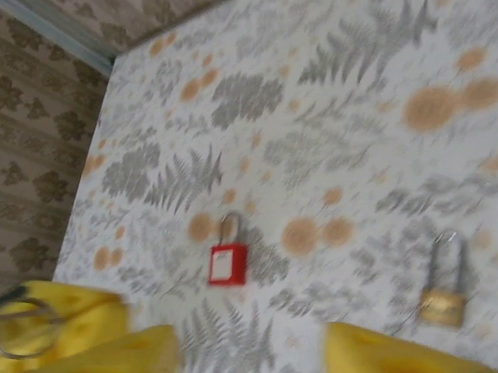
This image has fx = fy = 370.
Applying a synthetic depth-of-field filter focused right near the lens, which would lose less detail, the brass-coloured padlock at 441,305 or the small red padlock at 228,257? The brass-coloured padlock.
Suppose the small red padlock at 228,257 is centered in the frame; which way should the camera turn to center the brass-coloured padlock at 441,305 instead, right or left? Right.
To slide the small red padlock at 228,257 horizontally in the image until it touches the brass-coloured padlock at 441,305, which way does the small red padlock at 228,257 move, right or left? Right.
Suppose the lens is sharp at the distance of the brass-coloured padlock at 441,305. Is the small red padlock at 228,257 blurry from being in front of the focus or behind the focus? Behind the focus.
